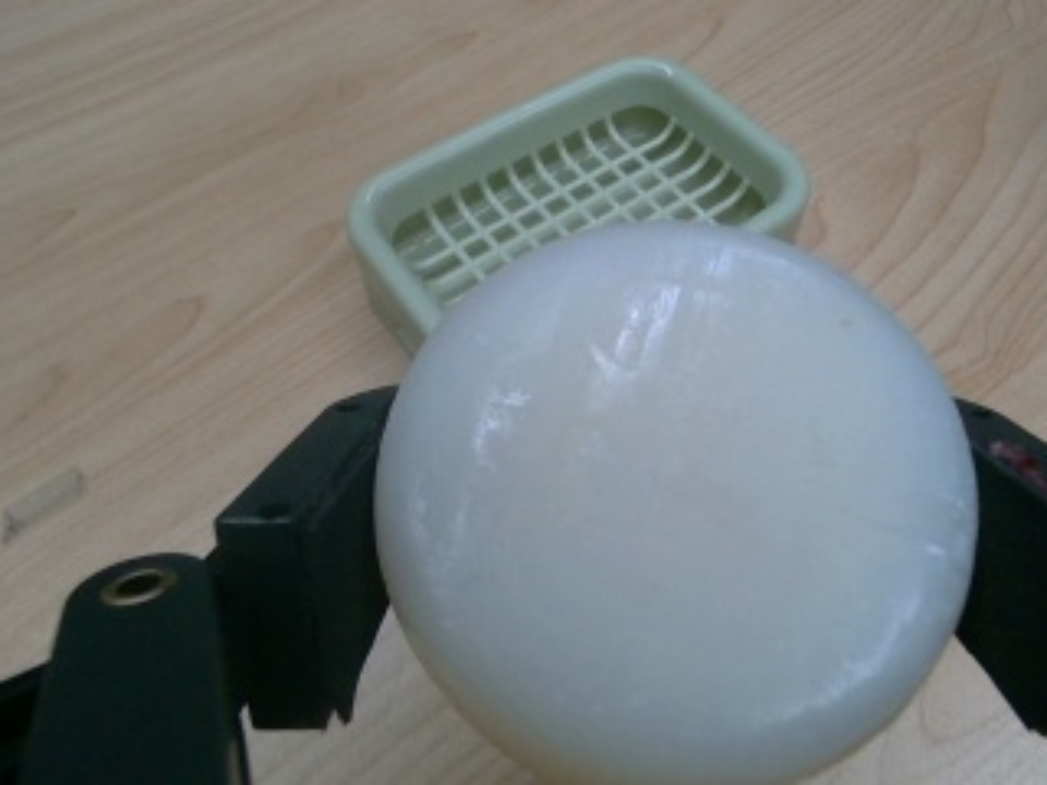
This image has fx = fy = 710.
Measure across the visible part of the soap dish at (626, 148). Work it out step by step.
Real size ≈ 12.5 cm
Edge pixels: (362, 253), (766, 131)
Size in the image = √((766 - 362)² + (253 - 131)²) = 422 px
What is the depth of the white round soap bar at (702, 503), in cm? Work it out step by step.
Real size ≈ 6.2 cm
Edge pixels: (377, 503), (973, 503)
Size in the image = 973 - 377 = 596 px
Distance = focal length · real size / size in the image = 710 · 6.2 / 596 = 7.4 cm
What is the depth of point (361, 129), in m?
0.261
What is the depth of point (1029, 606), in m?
0.073
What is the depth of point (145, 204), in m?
0.242
